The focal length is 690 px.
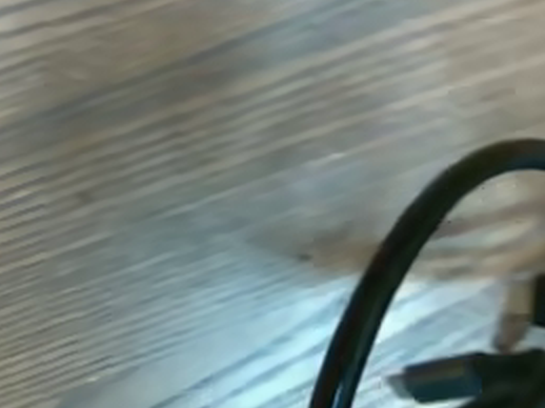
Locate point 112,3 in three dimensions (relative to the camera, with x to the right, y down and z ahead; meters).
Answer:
(-0.044, -0.055, 0.196)

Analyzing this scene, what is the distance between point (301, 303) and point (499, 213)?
7.5 centimetres

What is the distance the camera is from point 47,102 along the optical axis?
0.203 meters

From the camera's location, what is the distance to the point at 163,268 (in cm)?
22.4

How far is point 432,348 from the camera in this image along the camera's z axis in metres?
0.247

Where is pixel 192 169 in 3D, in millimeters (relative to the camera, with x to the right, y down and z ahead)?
(-24, -10, 214)

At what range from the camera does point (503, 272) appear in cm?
23.9

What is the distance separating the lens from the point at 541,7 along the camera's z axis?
0.688 feet

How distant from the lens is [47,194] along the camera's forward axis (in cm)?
21.2

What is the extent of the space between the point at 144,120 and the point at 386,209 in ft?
0.268

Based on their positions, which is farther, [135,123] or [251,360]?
[251,360]

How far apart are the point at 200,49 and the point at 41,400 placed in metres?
0.131

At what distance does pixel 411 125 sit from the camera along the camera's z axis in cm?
21.8

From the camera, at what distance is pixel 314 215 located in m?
0.224

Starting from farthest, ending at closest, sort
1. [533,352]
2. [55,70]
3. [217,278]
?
[533,352], [217,278], [55,70]

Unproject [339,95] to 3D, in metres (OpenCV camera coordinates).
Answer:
(0.021, -0.033, 0.212)

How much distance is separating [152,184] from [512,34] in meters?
0.120

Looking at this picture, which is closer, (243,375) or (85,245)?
(85,245)

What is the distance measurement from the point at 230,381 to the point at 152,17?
12.4cm

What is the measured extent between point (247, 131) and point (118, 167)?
4.0 cm

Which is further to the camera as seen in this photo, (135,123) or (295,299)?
(295,299)

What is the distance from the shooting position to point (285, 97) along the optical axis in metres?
0.210

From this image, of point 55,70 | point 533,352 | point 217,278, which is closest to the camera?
point 55,70
